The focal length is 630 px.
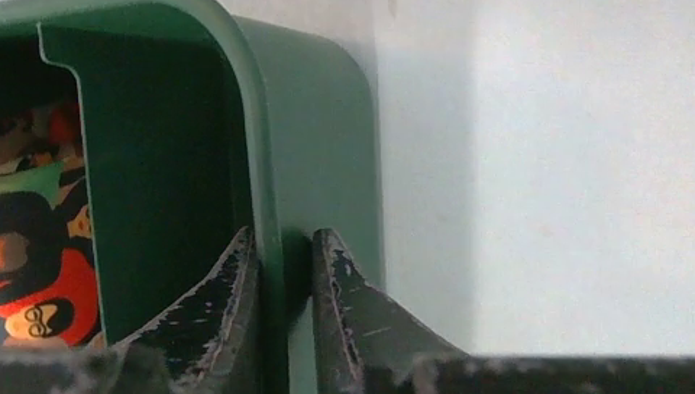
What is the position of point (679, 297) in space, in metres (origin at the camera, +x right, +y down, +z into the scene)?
(0.085, 0.026, 0.170)

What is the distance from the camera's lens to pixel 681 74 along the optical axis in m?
0.160

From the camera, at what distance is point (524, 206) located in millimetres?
182

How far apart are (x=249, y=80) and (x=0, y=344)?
0.102 metres

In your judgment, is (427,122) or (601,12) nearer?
(601,12)

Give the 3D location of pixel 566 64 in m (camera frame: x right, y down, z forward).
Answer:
(0.058, -0.036, 0.170)

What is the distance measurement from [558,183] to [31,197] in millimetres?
140

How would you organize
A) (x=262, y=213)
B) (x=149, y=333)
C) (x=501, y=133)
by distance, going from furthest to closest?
1. (x=501, y=133)
2. (x=262, y=213)
3. (x=149, y=333)

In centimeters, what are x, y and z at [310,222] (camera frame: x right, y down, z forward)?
(-0.8, 0.5, 13.6)

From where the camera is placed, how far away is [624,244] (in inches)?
6.81

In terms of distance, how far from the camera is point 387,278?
20.3cm

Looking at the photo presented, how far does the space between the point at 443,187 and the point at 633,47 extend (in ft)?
0.205

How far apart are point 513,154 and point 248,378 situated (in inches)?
4.39

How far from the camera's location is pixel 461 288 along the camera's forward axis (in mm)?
194

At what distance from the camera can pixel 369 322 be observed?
0.298 feet

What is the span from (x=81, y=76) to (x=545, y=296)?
0.454 ft

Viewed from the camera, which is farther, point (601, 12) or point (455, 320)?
point (455, 320)

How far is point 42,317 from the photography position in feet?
0.516

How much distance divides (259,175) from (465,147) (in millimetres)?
87

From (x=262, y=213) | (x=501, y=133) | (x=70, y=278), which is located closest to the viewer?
(x=262, y=213)

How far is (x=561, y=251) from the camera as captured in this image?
18.0 centimetres

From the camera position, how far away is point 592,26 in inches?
6.54
